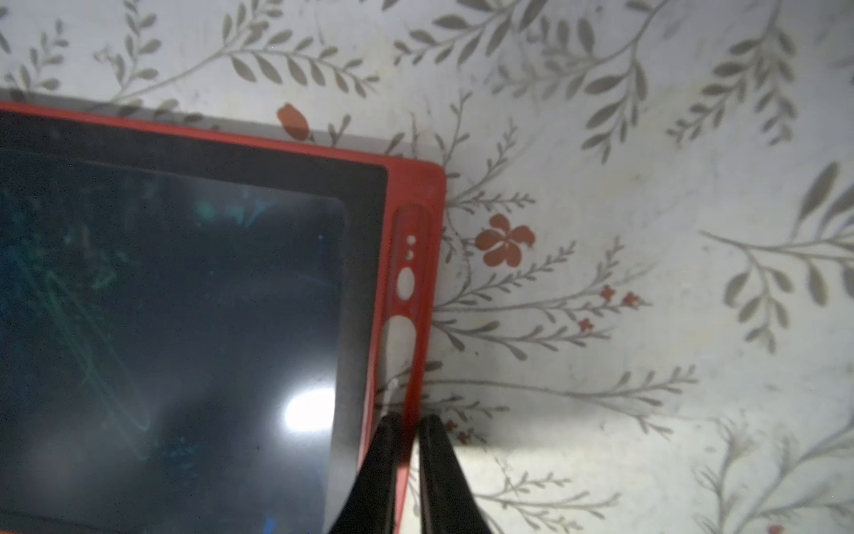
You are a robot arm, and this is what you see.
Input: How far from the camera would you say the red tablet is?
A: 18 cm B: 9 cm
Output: B: 9 cm
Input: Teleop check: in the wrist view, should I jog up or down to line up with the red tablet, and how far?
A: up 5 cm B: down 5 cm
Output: A: up 5 cm
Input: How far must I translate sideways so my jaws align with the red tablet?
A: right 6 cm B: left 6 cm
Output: B: left 6 cm
